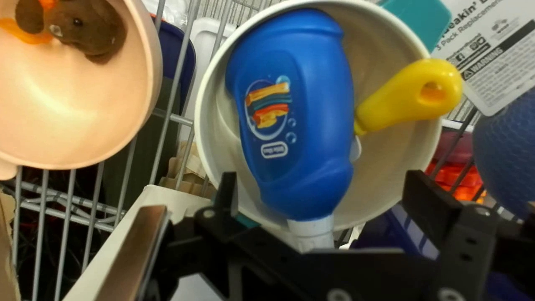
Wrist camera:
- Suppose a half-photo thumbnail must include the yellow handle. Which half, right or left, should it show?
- Right.
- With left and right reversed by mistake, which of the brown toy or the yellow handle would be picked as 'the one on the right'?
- The brown toy.
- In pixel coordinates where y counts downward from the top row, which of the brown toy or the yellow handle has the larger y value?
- The yellow handle.
